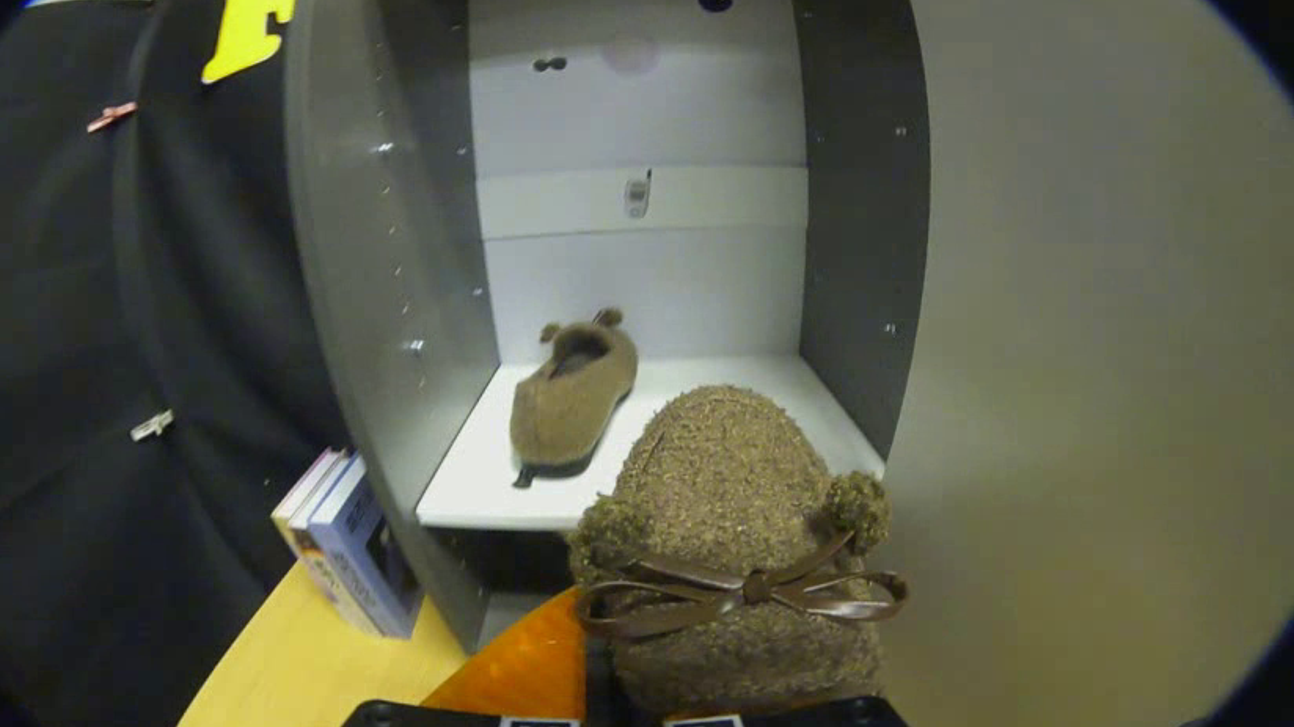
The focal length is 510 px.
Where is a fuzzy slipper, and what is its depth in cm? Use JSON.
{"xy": [570, 393], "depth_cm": 37.6}
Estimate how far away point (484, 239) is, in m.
0.516
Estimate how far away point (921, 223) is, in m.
0.269
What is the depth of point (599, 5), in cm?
38.7
